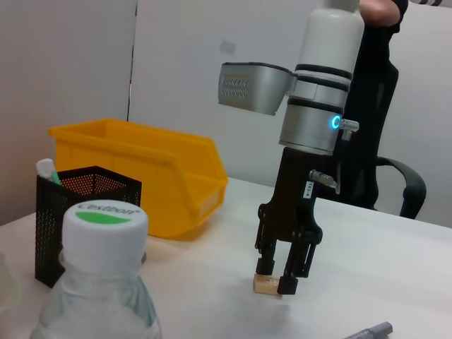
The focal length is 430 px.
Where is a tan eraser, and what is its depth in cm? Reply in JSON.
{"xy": [267, 284], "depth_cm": 46.3}
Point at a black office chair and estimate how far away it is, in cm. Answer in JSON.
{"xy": [414, 185], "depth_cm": 135.0}
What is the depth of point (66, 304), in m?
0.162
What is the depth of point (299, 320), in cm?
42.7
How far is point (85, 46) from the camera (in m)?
0.726
